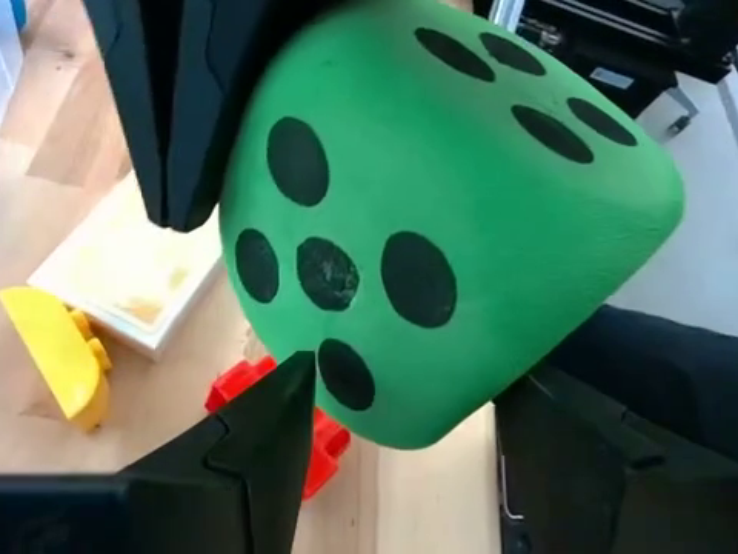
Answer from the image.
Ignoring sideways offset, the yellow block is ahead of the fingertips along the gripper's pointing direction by 87 millimeters.
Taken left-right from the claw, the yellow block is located 130 millimeters to the left.
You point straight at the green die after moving 5 millimeters to the right and 38 millimeters up.
